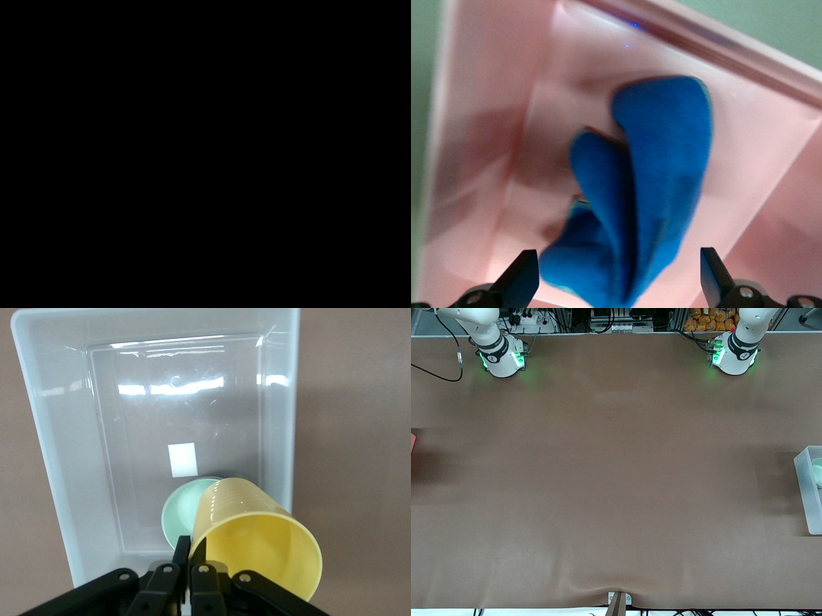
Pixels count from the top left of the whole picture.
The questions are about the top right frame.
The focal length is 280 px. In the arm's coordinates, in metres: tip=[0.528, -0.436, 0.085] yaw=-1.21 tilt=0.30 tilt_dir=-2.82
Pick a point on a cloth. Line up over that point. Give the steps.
Cloth: pixel (651, 178)
Where the gripper would land: (620, 248)
Offset right in the image ≈ 0.019 m
Offset up in the image ≈ 0.037 m
Image right, in the arm's axes = (cos(yaw), sin(yaw)) = (cos(-1.21), sin(-1.21)) = (0.353, -0.936)
Image up, in the arm's axes = (-sin(yaw), cos(yaw)) = (0.936, 0.353)
Move = offset right × image right + offset up × image up = 0.019 × (0.353, -0.936) + 0.037 × (0.936, 0.353) = (0.041, -0.005) m
Goal = tip + move = (0.528, -0.436) + (0.041, -0.005) = (0.569, -0.441) m
Distance to move = √(0.041² + (-0.005)²) = 0.041 m
Lined up to begin with (within 0.02 m)? 0.041 ≥ 0.02, so no
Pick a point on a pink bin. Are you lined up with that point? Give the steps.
Pink bin: pixel (765, 157)
Where the gripper would land: (620, 248)
Offset right in the image ≈ 0.118 m
Offset up in the image ≈ 0.021 m
Image right, in the arm's axes = (cos(yaw), sin(yaw)) = (cos(-1.21), sin(-1.21)) = (0.353, -0.936)
Image up, in the arm's axes = (-sin(yaw), cos(yaw)) = (0.936, 0.353)
Move = offset right × image right + offset up × image up = 0.118 × (0.353, -0.936) + 0.021 × (0.936, 0.353) = (0.061, -0.103) m
Goal = tip + move = (0.528, -0.436) + (0.061, -0.103) = (0.589, -0.539) m
Distance to move = √(0.061² + (-0.103)²) = 0.120 m
Lined up (within 0.02 m)? 0.120 ≥ 0.02, so no
